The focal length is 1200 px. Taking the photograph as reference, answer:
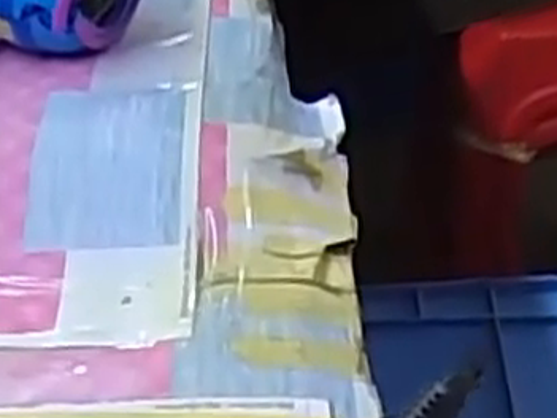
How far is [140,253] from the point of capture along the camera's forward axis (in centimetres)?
51.3

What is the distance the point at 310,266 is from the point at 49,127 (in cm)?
14.9

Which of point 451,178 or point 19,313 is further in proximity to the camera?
point 451,178

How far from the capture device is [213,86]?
1.922 feet

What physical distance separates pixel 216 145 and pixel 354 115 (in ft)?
2.636

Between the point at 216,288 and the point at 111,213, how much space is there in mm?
64

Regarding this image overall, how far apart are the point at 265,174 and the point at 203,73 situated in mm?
82

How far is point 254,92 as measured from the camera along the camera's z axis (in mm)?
589

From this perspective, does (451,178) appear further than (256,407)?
Yes

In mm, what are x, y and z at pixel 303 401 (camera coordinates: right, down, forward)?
(9, 71, 447)

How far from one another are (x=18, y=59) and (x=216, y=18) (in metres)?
0.113

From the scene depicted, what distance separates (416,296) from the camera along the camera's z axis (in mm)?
996

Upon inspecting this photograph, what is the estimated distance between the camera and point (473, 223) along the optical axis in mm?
1603

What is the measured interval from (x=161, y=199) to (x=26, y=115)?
9.4cm

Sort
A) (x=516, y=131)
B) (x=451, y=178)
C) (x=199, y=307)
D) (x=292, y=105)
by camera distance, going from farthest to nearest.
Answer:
(x=451, y=178) → (x=516, y=131) → (x=292, y=105) → (x=199, y=307)

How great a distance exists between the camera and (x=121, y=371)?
460mm

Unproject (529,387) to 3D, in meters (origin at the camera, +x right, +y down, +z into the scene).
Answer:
(0.187, 0.133, 0.927)

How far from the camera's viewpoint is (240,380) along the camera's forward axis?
0.453 meters

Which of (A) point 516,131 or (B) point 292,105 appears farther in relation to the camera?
(A) point 516,131

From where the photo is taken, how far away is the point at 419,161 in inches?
57.45

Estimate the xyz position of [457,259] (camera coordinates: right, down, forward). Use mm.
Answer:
(240, 68, 1650)

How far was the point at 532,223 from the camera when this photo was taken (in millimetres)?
1641

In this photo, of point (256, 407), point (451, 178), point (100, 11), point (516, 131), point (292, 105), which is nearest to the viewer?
point (256, 407)
